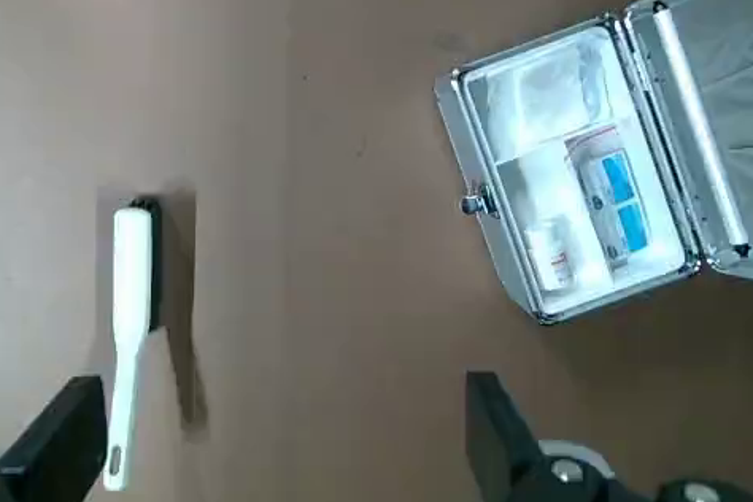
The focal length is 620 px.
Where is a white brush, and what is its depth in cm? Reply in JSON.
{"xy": [134, 223], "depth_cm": 62.6}
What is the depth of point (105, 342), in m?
0.682
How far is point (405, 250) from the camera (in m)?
0.674
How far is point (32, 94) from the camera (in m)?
0.675
